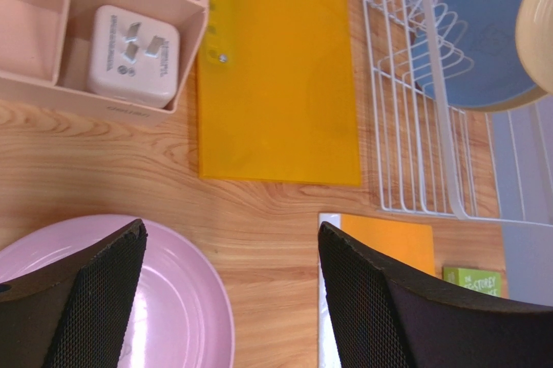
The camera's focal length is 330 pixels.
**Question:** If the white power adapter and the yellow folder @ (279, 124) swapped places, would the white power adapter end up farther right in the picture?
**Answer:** Yes.

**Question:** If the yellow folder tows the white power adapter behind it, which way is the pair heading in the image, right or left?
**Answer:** Right.

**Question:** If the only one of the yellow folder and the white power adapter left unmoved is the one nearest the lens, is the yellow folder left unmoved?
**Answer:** No.

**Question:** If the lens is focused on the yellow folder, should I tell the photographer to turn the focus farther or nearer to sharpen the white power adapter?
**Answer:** Nearer.

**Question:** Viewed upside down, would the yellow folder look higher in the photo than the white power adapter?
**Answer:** Yes.

